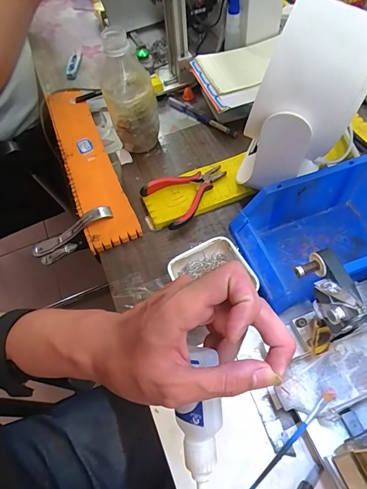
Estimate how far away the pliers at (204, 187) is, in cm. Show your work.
Opposite edges: (167, 225), (226, 174)
True span across the line of sight ≈ 10.4 cm
Apparent span = √((226 − 167)² + (225 − 174)²) = 78 px
Focal length ≈ 340 px
Depth = focal length × true span / apparent span = 340 × 10.4 / 78 = 45.3 cm
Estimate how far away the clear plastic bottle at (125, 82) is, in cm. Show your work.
Opposite edges: (108, 27), (147, 152)
True span across the line of sight ≈ 18.4 cm
Apparent span = √((147 − 108)² + (152 − 27)²) = 131 px
Depth = focal length × true span / apparent span = 340 × 18.4 / 131 = 47.8 cm
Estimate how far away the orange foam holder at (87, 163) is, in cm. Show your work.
Opposite edges: (55, 92), (118, 245)
True span across the line of sight ≈ 25.4 cm
Apparent span = √((118 − 55)² + (245 − 92)²) = 165 px
Depth = focal length × true span / apparent span = 340 × 25.4 / 165 = 52.3 cm
